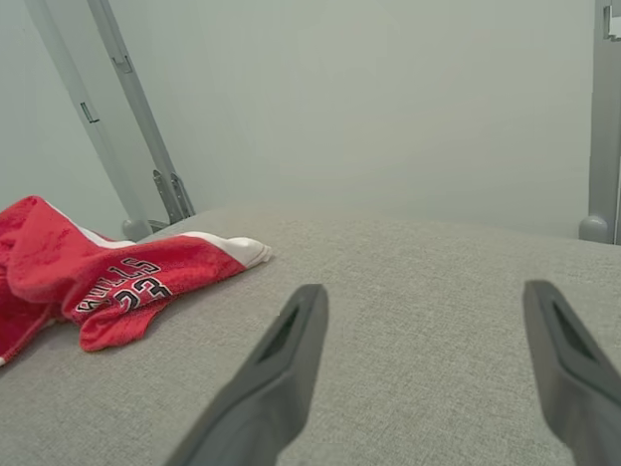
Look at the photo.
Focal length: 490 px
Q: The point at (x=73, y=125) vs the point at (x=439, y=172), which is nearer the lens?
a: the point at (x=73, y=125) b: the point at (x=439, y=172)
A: b: the point at (x=439, y=172)
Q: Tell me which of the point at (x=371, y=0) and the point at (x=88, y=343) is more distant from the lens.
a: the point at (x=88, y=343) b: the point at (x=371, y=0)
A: b: the point at (x=371, y=0)
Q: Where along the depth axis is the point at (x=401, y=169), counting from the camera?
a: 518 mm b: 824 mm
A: b: 824 mm
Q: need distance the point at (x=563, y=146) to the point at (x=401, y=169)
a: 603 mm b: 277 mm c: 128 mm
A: b: 277 mm
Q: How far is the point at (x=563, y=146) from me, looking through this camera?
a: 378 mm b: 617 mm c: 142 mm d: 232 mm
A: b: 617 mm
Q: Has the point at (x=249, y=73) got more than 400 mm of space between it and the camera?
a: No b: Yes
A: b: Yes
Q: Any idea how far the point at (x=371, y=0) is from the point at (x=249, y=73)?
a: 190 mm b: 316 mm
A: b: 316 mm
